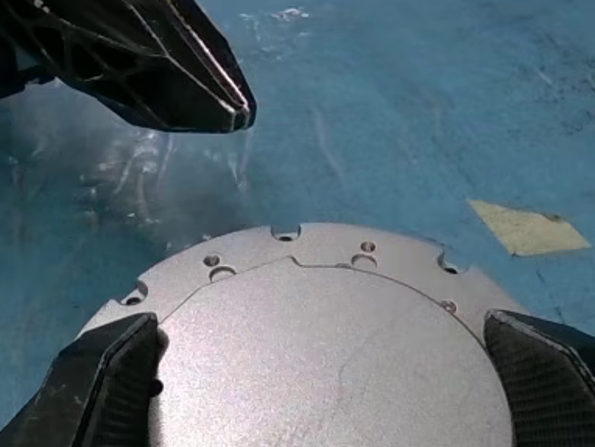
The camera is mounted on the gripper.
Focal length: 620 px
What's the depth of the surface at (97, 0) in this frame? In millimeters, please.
Roughly 131 mm.
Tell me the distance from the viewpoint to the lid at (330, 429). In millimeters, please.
It's roughly 84 mm from the lens.
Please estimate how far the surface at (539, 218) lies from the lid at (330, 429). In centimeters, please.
approx 13.4 cm
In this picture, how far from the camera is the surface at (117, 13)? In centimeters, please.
Depth: 12.9 cm.
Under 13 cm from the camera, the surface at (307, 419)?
Yes.
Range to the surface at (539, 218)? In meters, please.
About 0.195 m.
